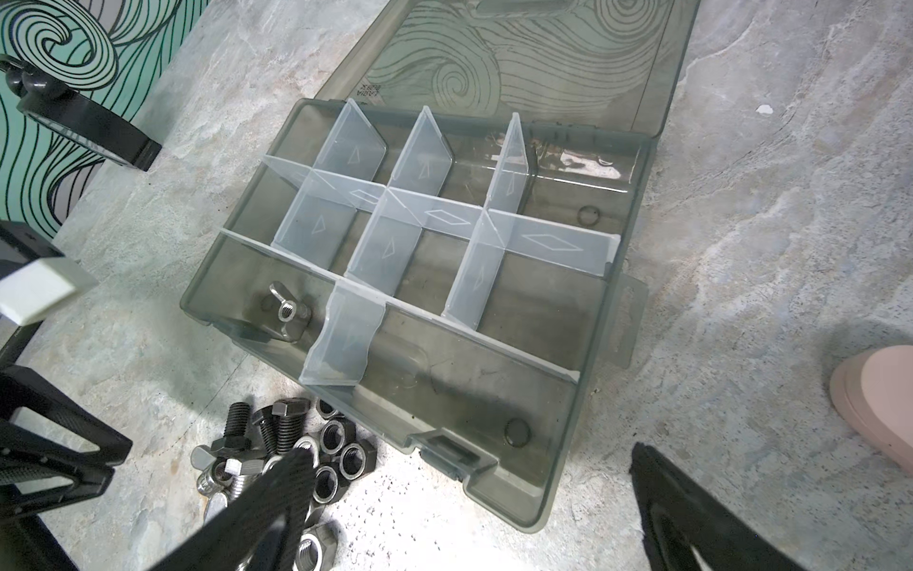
To make the black nut at pixel (359, 453)'s bounding box enclose the lid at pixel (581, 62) as well, do you extend it on the right or left side? -> Right.
To tow the lid farther from the black nut at pixel (359, 453), which way should the robot drag it, right or left? -> Right.
If you crop this photo from the bottom edge upward, is the black nut at pixel (359, 453) the last of the two to be cut away, compared with the lid? -> No.
